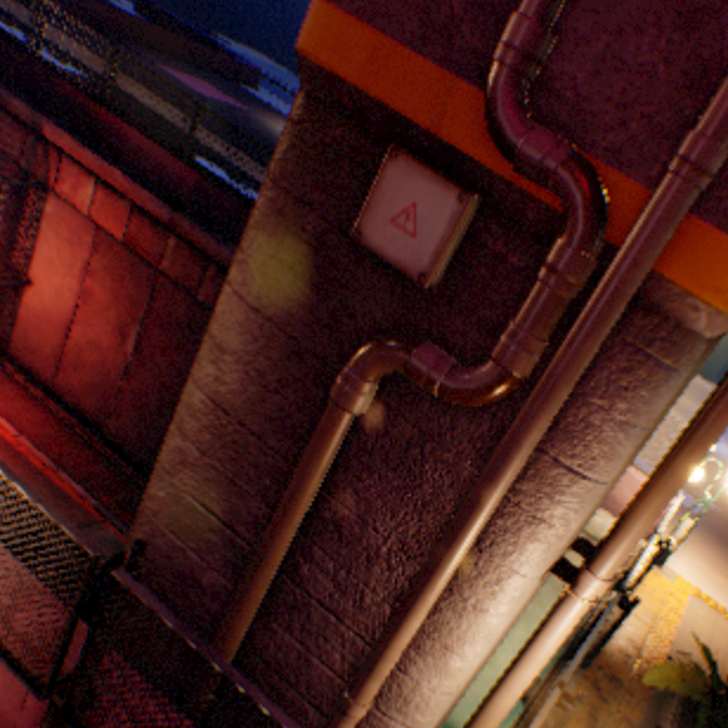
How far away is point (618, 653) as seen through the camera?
932 cm

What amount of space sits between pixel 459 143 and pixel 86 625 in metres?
3.97

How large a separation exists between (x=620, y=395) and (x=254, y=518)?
2.88 m

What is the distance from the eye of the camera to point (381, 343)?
15.3 feet

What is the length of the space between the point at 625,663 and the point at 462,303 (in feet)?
22.4

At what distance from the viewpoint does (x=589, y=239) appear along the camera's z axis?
399 centimetres

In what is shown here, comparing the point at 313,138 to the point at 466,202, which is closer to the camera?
the point at 466,202

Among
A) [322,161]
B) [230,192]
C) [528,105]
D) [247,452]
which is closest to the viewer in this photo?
[528,105]

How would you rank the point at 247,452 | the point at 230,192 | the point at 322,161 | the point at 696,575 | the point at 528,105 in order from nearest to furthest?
the point at 528,105 < the point at 322,161 < the point at 247,452 < the point at 696,575 < the point at 230,192

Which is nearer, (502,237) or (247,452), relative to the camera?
(502,237)

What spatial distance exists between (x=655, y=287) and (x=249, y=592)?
134 inches

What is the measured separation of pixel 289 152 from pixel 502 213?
1.56 metres

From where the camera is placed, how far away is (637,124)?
13.4 feet

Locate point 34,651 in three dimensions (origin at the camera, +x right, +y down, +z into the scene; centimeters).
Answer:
(-195, 173, 443)

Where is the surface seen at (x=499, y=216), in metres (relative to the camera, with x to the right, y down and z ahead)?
(0.81, -0.81, 4.54)

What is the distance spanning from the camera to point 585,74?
13.8 feet

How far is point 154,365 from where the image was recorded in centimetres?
1862

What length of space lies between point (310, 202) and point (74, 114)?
1604 cm

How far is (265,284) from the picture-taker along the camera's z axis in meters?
5.44

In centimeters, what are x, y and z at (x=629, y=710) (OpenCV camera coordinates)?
(321, 416, 829)

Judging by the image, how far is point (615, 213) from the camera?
4145 millimetres

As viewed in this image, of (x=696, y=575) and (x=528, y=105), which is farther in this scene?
(x=696, y=575)

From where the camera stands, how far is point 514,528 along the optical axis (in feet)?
15.2
